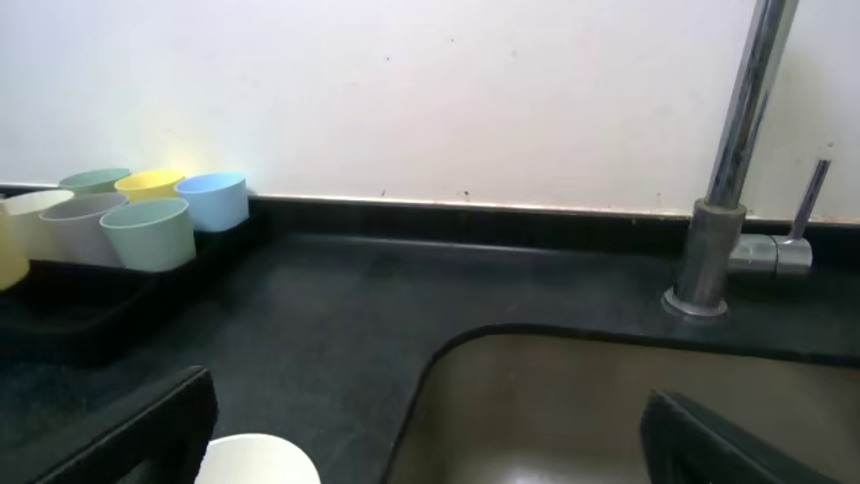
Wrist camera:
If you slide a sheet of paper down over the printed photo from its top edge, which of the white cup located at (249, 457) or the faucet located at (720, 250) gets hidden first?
The faucet.

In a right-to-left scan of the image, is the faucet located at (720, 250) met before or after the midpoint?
Before.

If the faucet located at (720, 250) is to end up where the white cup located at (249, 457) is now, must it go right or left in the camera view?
Left.

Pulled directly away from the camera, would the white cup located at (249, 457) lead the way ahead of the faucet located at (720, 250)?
No.

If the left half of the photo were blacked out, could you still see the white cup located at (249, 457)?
No.

